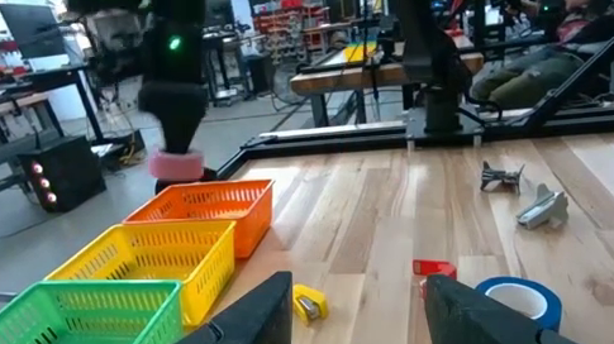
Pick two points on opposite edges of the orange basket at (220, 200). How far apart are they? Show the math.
Physical size ≈ 16.7 cm
Edges: (127, 218), (271, 218)
Size in the image = 271 − 127 = 144 px
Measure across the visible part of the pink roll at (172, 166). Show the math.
Physical size ≈ 6.1 cm
Edges: (149, 167), (203, 165)
Size in the image = √((203 − 149)² + (167 − 165)²) = 54 px
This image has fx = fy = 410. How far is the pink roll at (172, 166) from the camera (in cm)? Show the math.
Depth = focal length × physical size / size in the image = 410 × 6.1 / 54 = 46.3 cm
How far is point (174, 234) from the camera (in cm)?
44.7
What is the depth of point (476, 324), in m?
0.077
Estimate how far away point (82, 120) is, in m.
4.179
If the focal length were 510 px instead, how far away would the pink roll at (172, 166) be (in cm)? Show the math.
Depth = focal length × physical size / size in the image = 510 × 6.1 / 54 = 57.6 cm
